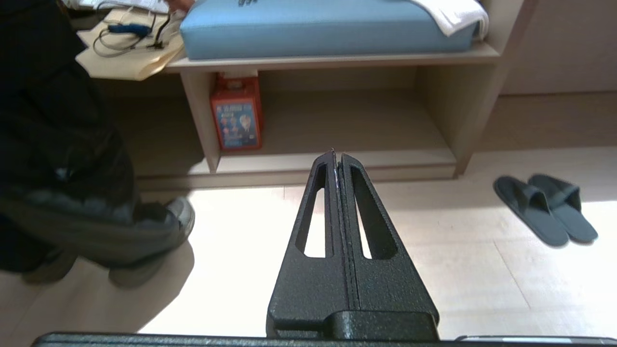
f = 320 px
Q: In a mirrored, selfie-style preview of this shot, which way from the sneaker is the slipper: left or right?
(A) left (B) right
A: A
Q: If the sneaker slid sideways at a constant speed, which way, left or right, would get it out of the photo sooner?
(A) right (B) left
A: B
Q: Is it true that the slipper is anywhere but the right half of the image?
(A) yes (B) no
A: B
